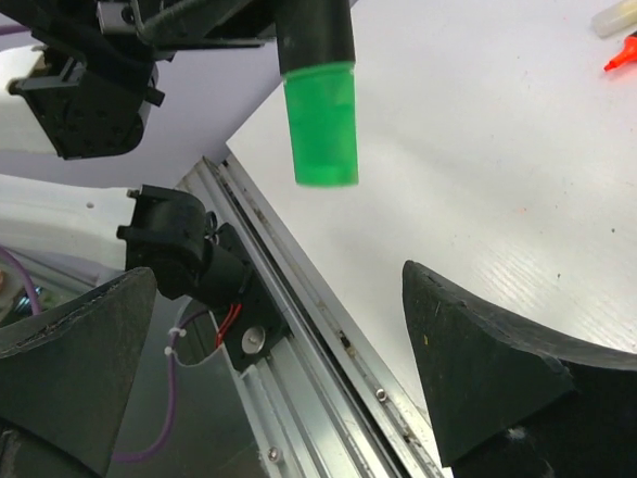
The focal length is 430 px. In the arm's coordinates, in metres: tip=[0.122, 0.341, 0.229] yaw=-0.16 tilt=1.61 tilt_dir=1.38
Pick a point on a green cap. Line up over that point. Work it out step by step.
Green cap: pixel (319, 91)
Spot straight below the gripper: (482, 424)
Error right in the image ≈ 0.048 m (measured parallel to the ground, though from here the point appears left of the landing spot)
Error up in the image ≈ 0.016 m
Image right, in the arm's axes = (cos(yaw), sin(yaw)) = (cos(-0.16), sin(-0.16)) = (0.987, -0.159)
Image up, in the arm's axes = (-sin(yaw), cos(yaw)) = (0.159, 0.987)
Move = error right · image right + error up · image up = 0.048 · (0.987, -0.159) + 0.016 · (0.159, 0.987) = (0.050, 0.008) m
Target = tip + move = (0.122, 0.341) + (0.050, 0.008) = (0.172, 0.349) m
Length of the move = √(0.050² + 0.008²) = 0.051 m
Already lined up (within 0.02 m)? 0.051 ≥ 0.02, so no
